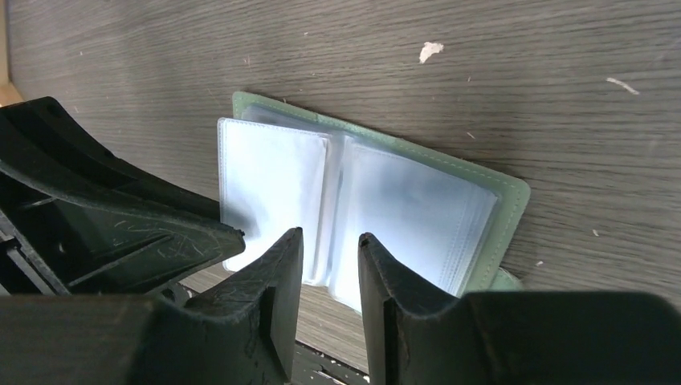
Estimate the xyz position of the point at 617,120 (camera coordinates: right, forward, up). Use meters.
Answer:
(0.091, 0.111, 0.025)

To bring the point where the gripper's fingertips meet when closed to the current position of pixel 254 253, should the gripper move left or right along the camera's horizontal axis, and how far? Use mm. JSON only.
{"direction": "left", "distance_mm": 44}

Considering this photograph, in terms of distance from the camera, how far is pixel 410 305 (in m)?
0.07

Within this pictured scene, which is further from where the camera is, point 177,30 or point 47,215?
point 177,30

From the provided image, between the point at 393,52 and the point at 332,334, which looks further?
the point at 332,334

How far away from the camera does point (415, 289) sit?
82mm

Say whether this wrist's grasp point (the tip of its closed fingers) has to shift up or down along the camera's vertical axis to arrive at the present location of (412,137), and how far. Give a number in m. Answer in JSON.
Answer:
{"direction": "up", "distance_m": 0.044}

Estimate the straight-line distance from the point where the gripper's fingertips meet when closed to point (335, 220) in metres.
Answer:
0.04

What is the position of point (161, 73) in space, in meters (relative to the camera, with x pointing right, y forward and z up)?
(-0.123, 0.244, 0.087)

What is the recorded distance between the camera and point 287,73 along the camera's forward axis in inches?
7.13

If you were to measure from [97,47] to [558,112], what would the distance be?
332 mm

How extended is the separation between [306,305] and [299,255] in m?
0.12

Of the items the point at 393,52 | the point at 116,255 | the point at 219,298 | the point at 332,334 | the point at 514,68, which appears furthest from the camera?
the point at 332,334

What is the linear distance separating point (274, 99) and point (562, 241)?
0.15 meters

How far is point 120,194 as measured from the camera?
0.526ft

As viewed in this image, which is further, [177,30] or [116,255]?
[177,30]

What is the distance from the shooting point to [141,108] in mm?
274

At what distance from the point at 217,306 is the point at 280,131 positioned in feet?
0.38

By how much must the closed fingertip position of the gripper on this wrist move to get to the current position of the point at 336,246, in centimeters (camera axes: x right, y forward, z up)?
(0.3, 4.3, -0.9)

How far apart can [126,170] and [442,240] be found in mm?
163

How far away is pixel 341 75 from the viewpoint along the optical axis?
0.536 ft

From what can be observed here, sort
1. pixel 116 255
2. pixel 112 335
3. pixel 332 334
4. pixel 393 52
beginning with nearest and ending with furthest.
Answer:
1. pixel 112 335
2. pixel 393 52
3. pixel 116 255
4. pixel 332 334

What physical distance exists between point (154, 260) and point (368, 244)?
116 millimetres

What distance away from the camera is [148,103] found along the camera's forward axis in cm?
26.5

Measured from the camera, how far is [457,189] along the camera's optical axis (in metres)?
0.15

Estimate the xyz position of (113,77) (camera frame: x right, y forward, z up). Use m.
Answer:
(-0.184, 0.283, 0.099)

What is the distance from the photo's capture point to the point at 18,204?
0.14 meters
